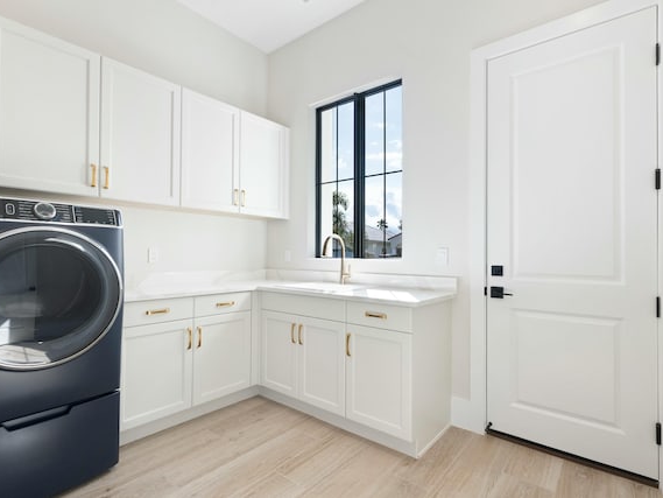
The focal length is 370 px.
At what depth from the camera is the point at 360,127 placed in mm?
3032

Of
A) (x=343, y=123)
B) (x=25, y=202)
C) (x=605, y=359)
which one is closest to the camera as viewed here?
(x=25, y=202)

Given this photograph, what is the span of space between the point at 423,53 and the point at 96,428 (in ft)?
9.62

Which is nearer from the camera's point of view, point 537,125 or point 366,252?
point 537,125

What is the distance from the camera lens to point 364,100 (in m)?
3.03

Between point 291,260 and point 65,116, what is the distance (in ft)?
6.35

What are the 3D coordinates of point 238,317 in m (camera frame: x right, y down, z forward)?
(-0.67, 0.49, 2.62)

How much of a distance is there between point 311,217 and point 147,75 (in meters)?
1.61

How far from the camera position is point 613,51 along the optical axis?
189cm

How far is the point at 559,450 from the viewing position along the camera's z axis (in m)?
2.02

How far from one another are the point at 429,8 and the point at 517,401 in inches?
101

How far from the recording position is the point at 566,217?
2.02 m

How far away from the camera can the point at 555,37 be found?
6.69 ft

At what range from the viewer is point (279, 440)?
85.3 inches

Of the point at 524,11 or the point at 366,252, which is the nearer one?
the point at 524,11

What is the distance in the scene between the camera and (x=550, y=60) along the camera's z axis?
6.76 ft

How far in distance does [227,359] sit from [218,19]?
274 cm

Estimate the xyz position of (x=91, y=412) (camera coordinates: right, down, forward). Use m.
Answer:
(-1.14, 0.78, 1.72)

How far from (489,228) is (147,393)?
226cm

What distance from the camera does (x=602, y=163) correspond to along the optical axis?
6.29ft

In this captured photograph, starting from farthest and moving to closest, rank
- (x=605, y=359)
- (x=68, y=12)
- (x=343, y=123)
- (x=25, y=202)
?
(x=343, y=123) → (x=68, y=12) → (x=605, y=359) → (x=25, y=202)

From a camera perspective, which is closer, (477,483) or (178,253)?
(477,483)

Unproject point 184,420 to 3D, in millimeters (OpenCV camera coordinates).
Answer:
(-955, 1112, 2366)
